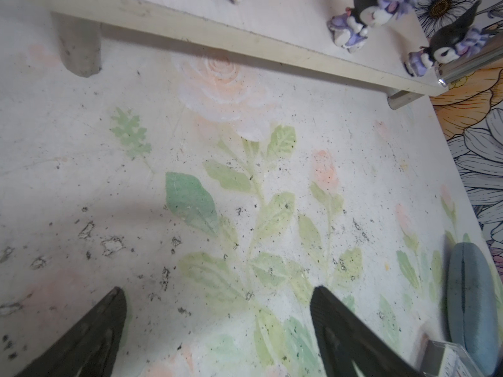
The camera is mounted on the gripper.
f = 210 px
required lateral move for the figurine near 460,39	Right.
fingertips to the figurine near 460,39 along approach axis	0.18 metres.
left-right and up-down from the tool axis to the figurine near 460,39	Right by 0.24 metres, up by 0.11 metres.
